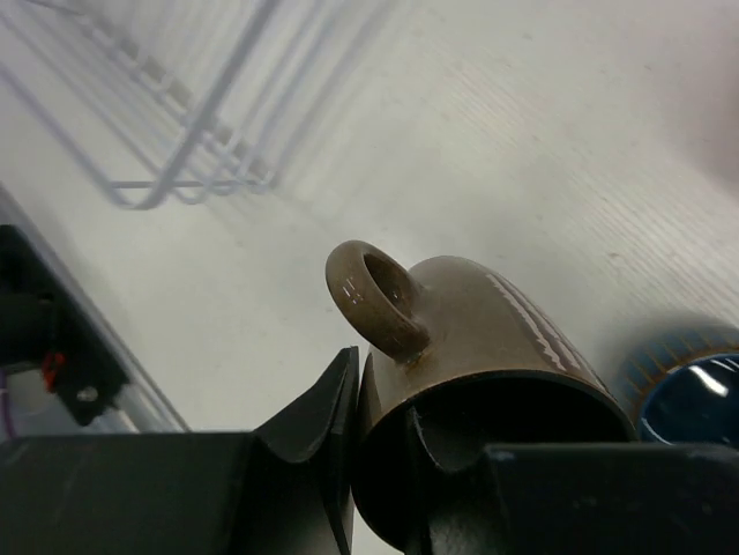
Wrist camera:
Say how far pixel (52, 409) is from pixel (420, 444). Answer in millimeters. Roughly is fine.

470 millimeters

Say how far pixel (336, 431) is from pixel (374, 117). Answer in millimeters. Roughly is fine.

247 millimeters

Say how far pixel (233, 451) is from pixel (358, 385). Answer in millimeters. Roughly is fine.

70 millimeters

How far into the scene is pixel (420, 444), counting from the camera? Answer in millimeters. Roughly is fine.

71 millimeters

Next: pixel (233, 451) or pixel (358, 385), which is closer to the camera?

pixel (233, 451)

